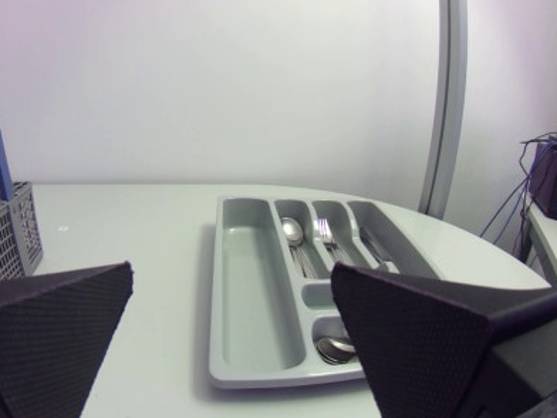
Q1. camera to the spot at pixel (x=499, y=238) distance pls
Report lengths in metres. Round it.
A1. 1.05m

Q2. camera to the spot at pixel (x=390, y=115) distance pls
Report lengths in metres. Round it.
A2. 0.86m

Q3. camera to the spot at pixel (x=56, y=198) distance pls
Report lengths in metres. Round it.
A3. 0.60m

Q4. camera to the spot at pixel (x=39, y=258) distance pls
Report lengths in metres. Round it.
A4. 0.37m

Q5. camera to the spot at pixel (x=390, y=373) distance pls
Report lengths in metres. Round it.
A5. 0.07m

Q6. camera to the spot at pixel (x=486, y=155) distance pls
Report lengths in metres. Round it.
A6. 1.01m

